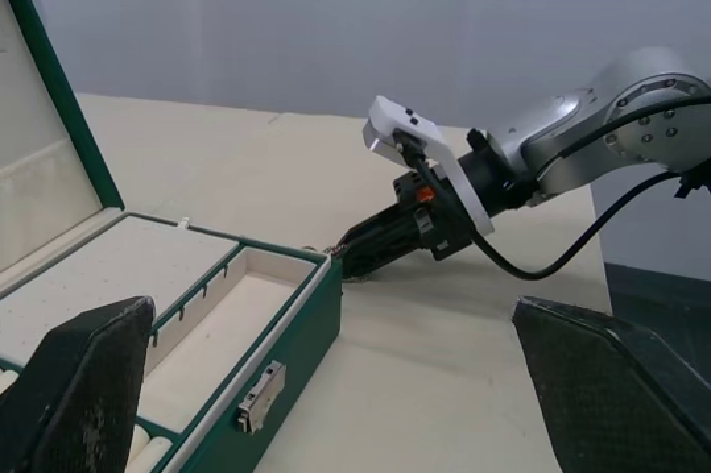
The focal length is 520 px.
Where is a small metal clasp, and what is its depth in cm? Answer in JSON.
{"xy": [261, 395], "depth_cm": 22.4}
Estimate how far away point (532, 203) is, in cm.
33.6
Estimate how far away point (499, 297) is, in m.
0.363
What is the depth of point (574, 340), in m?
0.082
